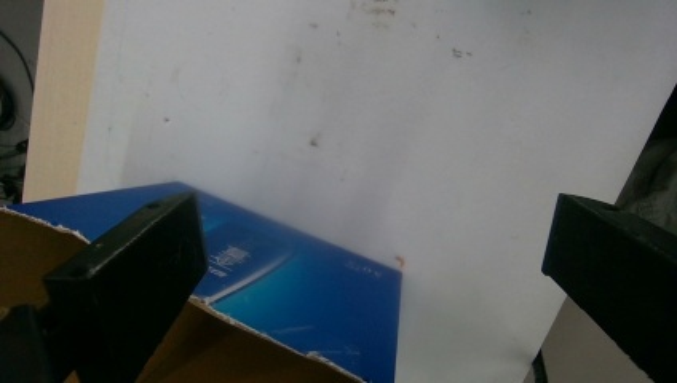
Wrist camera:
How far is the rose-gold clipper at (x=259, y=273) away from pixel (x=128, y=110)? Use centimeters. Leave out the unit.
not in view
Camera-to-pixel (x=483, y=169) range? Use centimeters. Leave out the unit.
29.6
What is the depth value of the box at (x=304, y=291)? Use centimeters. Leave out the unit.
23.5
